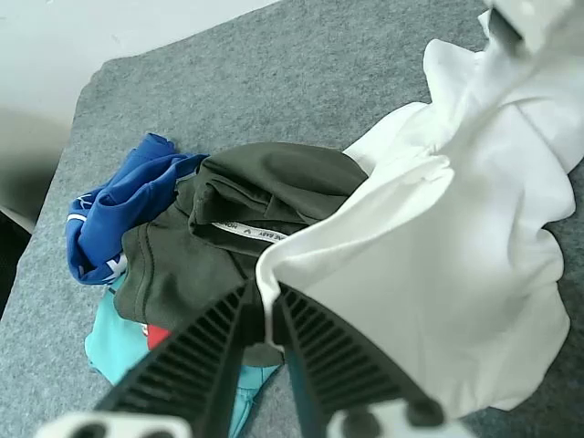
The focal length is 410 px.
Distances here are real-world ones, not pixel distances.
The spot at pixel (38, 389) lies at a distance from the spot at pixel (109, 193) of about 23 cm.
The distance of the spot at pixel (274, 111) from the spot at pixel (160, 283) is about 23 cm.
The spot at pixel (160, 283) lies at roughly 27 cm from the camera.
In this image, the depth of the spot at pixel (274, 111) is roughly 42 cm.
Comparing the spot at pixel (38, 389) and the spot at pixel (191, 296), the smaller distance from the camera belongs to the spot at pixel (191, 296).
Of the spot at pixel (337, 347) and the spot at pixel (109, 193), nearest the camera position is the spot at pixel (337, 347).
